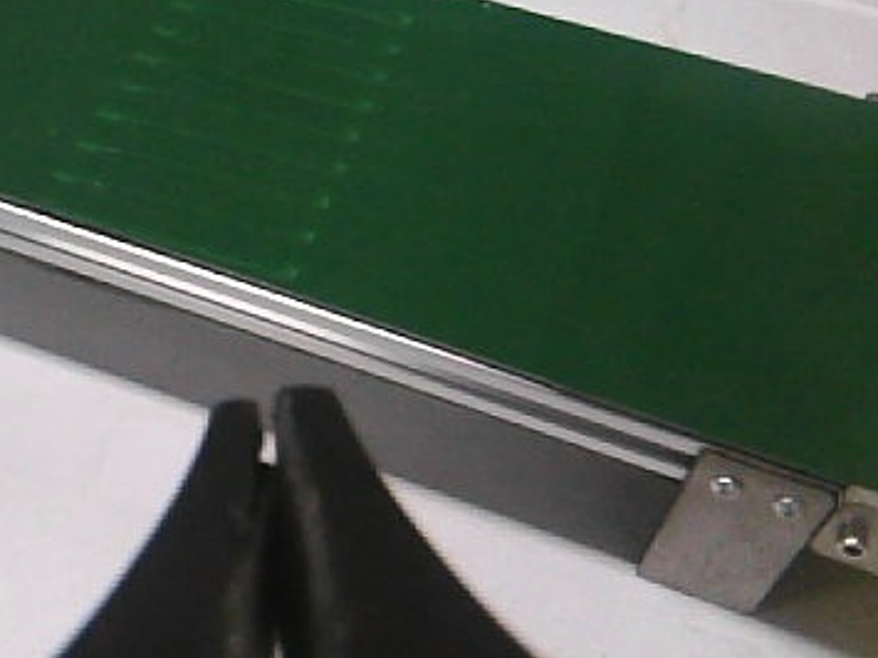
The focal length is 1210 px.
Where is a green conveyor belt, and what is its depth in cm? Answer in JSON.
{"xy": [795, 273], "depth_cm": 34.7}
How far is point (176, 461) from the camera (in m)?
0.375
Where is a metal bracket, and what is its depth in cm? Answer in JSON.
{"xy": [745, 518], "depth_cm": 31.9}
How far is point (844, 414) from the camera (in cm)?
31.5
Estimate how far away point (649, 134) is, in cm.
38.2
